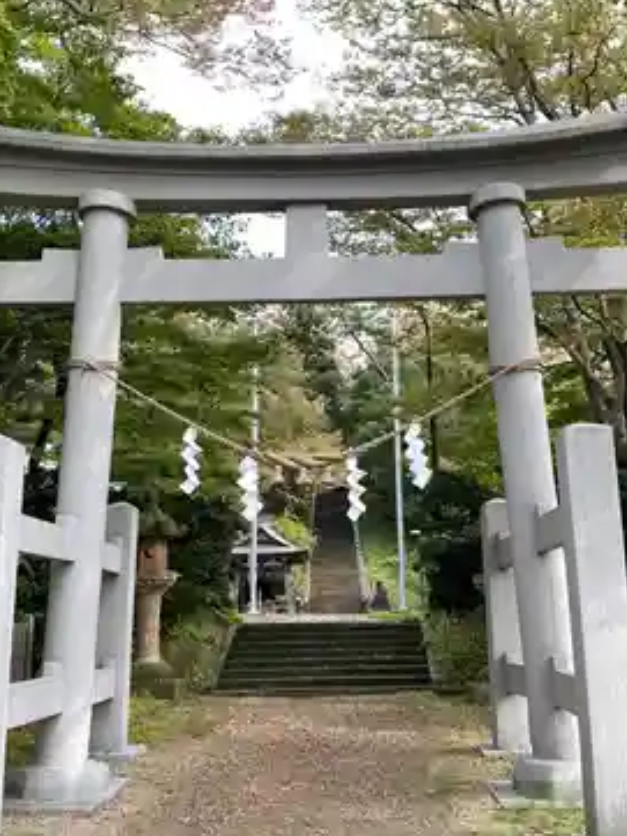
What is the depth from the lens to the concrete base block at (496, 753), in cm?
707.8
